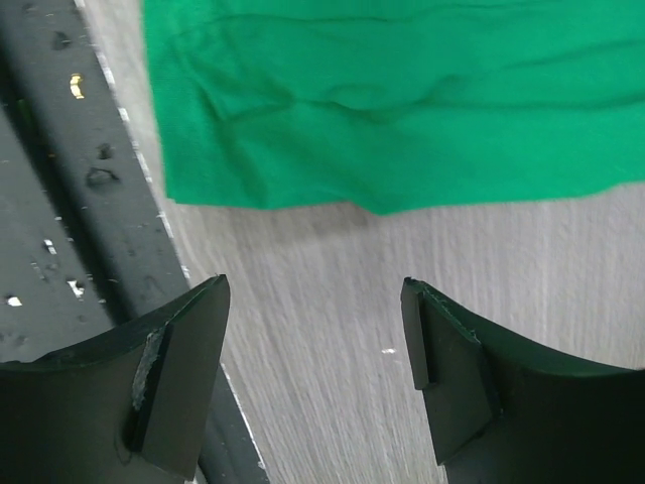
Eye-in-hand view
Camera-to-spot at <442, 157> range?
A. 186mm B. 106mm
A
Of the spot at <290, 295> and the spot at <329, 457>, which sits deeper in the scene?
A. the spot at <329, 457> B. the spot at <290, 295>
A
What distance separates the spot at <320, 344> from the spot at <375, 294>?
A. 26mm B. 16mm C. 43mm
C
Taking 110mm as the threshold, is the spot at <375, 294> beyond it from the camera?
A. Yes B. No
A
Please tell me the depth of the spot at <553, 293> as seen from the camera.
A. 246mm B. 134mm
A
